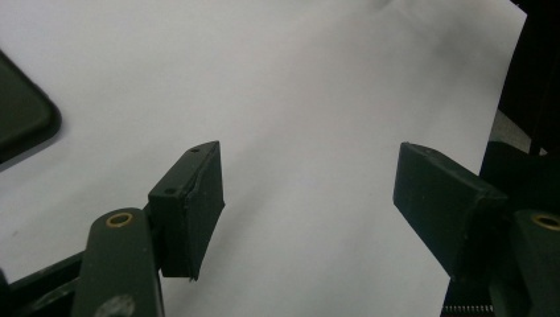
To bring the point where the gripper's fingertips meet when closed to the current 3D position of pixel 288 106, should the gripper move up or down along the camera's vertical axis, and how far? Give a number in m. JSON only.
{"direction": "up", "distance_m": 0.043}

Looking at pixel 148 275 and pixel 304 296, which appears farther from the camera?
pixel 304 296

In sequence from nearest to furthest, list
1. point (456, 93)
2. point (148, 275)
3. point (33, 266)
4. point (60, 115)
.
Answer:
1. point (148, 275)
2. point (33, 266)
3. point (60, 115)
4. point (456, 93)

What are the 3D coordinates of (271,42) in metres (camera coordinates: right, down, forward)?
(-0.007, -0.088, 0.216)

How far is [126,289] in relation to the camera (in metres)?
0.048

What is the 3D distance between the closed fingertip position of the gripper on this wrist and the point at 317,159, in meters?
0.072

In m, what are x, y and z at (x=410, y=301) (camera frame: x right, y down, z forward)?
(0.074, 0.082, 0.162)

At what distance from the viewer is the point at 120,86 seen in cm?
16.0

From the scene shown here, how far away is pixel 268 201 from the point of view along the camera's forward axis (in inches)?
6.28

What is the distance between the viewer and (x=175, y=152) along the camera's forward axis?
0.154 metres

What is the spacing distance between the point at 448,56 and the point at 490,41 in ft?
0.324

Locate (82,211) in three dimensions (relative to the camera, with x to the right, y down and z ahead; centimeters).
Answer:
(-8.8, 2.4, 12.7)

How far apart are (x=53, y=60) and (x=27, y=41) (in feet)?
0.055

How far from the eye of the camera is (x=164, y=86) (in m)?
0.170

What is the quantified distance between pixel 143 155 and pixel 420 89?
231mm

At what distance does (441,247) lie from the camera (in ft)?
0.260

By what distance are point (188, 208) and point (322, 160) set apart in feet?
0.410

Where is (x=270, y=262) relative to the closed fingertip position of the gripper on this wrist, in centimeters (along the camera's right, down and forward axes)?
(-1.5, 4.5, 3.2)

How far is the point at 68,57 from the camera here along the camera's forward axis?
157 mm

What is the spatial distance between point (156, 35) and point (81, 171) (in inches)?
3.95

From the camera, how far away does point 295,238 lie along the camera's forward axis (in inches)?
6.11

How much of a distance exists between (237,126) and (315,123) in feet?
0.179

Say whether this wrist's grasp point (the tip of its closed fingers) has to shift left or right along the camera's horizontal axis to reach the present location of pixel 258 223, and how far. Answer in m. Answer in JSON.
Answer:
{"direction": "left", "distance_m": 0.021}

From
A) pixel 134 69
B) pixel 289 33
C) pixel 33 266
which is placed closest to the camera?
pixel 33 266

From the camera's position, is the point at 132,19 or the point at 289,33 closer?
the point at 132,19

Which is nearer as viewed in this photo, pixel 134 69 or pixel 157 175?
pixel 157 175

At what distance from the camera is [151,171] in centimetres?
14.5
